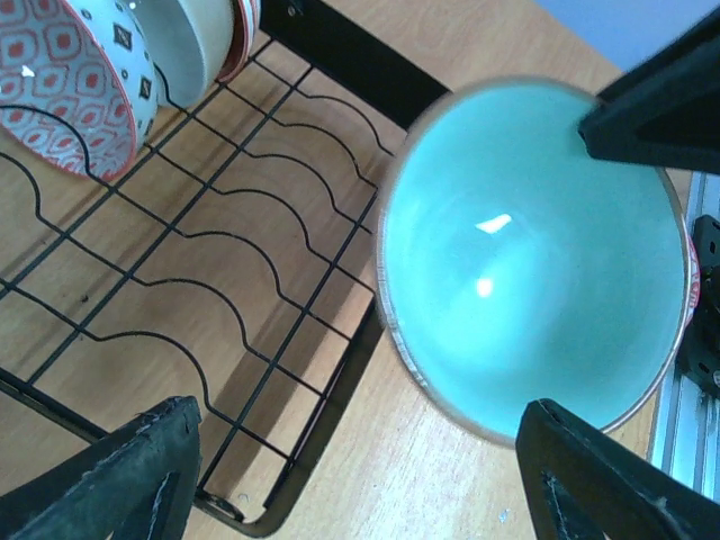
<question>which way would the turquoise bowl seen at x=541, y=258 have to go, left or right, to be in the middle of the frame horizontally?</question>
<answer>Left.</answer>
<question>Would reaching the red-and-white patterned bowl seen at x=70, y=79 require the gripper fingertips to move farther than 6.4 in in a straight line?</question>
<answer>Yes.</answer>
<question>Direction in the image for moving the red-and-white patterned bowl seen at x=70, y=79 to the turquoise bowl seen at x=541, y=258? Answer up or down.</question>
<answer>Down.</answer>
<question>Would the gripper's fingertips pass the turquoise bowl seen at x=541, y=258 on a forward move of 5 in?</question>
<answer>Yes.</answer>
